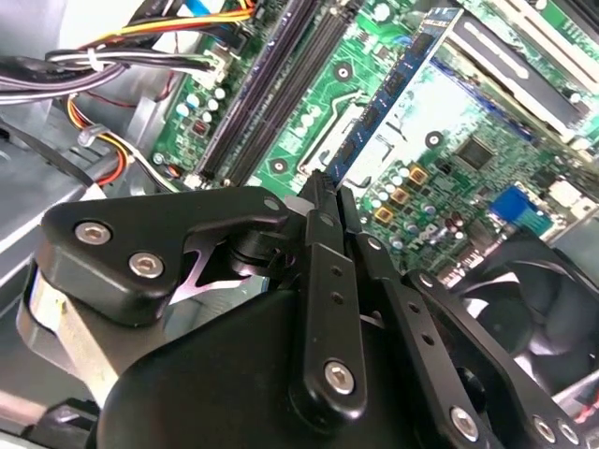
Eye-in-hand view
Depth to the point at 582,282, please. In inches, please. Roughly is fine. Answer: 7 inches.
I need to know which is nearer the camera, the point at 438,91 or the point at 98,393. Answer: The point at 98,393.
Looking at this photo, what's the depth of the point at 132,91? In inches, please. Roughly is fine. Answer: 10 inches.
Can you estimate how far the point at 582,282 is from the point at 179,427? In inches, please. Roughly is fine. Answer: 8 inches.
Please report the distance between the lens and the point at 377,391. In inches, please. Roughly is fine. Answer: 3 inches.
